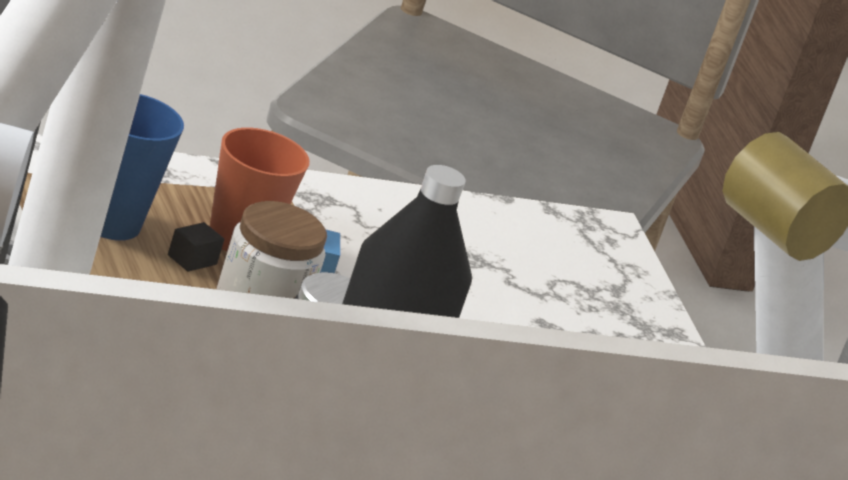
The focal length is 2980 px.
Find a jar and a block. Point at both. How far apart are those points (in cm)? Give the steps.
Jar: at (273, 250), depth ≈ 248.6 cm
Block: at (195, 246), depth ≈ 258.2 cm
Offset in the image plane ≈ 7.2 cm
Depth offset = 258.2 - 248.6 = 9.6 cm
Straight-line distance = √(offset in the image plane² + depth offset²) = √(7.2² + 9.6²) = 12.0 cm
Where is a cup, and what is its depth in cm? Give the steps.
Location: (254, 175)
Opposite edges: (215, 185), (293, 197)
Apparent size = √((293 - 215)² + (197 - 185)²) = 79 px
Physical size ≈ 7.0 cm
Depth = focal length × physical size / apparent size = 2980 × 7.0 / 79 = 264.1 cm
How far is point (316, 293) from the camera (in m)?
2.425
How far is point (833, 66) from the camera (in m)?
4.151
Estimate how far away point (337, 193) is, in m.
2.800
